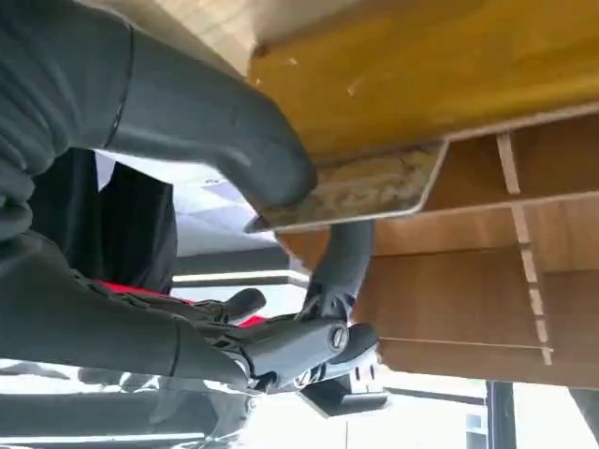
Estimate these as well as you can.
- How far away does pixel 343,406 sit from the point where this was shot, in feet? Just the number.
= 3.7
- In this image, is pixel 503,396 over 16 ft away from the camera? Reply YES or NO.
= NO
- Tell me the distance between pixel 343,406 and pixel 273,292. [feet] Just the number.
= 7.8
- how much farther is pixel 273,292 compared to pixel 357,412
[feet] Just the number.
= 7.6
- how far away is pixel 503,396 from pixel 357,412
[feet] Just the number.
= 7.8
